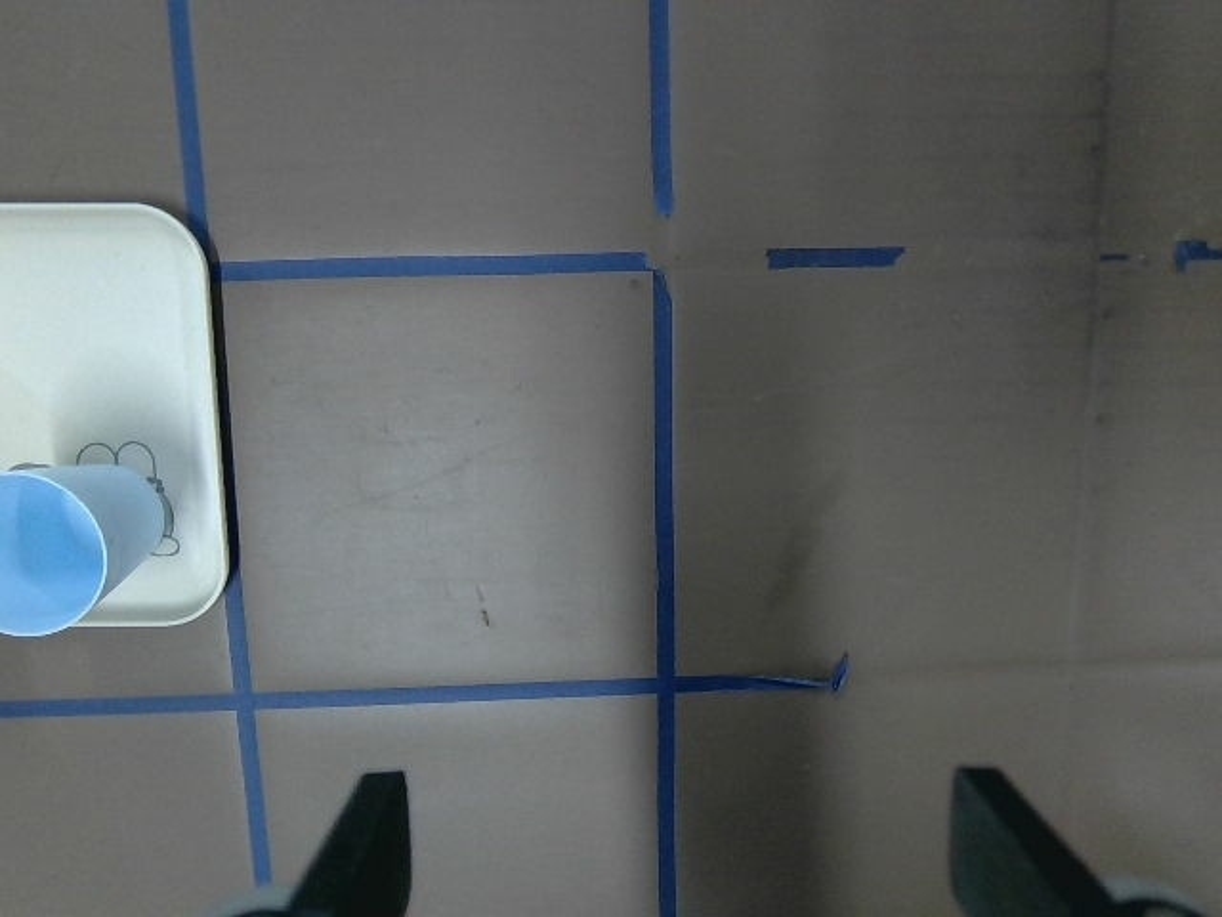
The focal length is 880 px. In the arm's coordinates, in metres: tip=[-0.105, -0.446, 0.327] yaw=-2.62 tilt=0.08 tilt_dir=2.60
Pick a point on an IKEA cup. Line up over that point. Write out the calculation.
IKEA cup: at (69, 549)
Where the gripper would land: (615, 463)
Offset right in the picture: about -0.285 m
Offset up in the picture: about -0.035 m
Picture right, in the arm's axes = (cos(yaw), sin(yaw)) = (cos(-2.62), sin(-2.62)) = (-0.867, -0.498)
Picture up, in the arm's axes = (-sin(yaw), cos(yaw)) = (0.498, -0.867)
Move = offset right * picture right + offset up * picture up = -0.285 * (-0.867, -0.498) + (-0.035) * (0.498, -0.867) = (0.230, 0.172) m
Goal = tip + move = (-0.105, -0.446) + (0.230, 0.172) = (0.125, -0.274) m
Length of the move = sqrt(0.230^2 + 0.172^2) = 0.287 m
Already lined up (within 0.02 m)? 0.287 >= 0.02, so no
